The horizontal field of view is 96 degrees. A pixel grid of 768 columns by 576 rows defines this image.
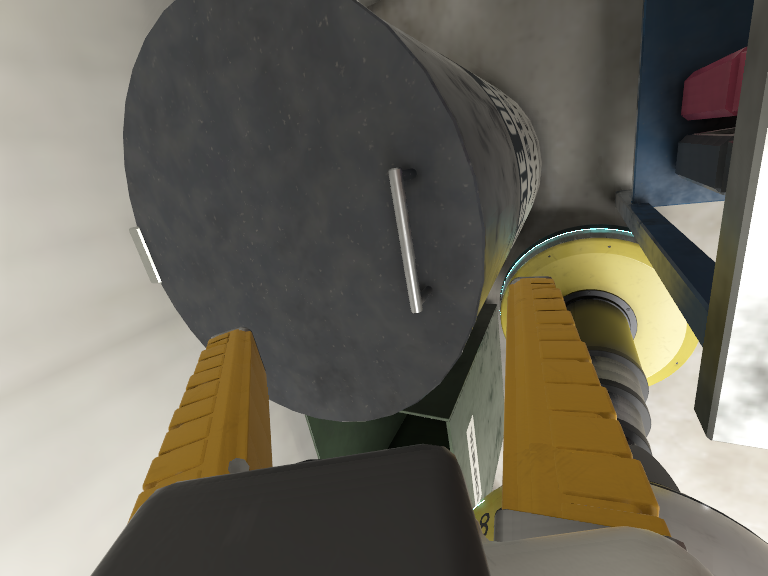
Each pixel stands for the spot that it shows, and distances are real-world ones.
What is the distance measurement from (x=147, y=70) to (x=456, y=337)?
50.0 centimetres

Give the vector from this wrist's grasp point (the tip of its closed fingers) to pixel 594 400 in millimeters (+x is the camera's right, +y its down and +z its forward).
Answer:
(48, 5, -92)

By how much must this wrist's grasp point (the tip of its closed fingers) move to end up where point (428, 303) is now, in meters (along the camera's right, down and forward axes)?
(0.049, -0.003, 0.207)

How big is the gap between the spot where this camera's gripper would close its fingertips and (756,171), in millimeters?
246

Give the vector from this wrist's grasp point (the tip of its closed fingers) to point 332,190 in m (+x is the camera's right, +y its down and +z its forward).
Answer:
(-0.055, -0.126, 0.208)

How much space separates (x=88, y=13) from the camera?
651 mm

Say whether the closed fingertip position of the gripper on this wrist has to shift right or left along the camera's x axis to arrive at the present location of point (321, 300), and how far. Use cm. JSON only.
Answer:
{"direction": "left", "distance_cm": 8.0}

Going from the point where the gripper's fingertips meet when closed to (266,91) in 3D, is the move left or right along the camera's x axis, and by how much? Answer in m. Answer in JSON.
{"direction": "left", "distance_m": 0.124}

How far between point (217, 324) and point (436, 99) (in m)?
0.478

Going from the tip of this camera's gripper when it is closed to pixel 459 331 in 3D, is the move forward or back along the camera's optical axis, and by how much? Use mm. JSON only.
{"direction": "forward", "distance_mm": 203}

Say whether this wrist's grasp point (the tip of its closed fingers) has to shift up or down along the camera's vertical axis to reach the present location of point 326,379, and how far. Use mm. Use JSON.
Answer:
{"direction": "down", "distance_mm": 113}

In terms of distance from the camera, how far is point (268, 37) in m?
0.343

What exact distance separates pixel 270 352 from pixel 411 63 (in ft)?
1.405

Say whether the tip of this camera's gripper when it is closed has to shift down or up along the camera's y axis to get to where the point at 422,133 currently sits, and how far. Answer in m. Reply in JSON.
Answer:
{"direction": "up", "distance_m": 0.160}

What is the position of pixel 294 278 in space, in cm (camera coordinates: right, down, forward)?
(-11.8, -1.2, 45.2)

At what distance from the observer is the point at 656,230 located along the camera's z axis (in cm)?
57.6

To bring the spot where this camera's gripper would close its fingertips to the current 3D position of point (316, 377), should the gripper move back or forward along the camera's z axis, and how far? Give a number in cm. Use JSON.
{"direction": "forward", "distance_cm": 33.9}

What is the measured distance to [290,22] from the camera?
327mm

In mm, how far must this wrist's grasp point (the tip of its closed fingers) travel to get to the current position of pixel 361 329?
268

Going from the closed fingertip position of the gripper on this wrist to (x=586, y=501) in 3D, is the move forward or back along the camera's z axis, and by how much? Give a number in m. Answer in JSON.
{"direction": "back", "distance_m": 0.112}
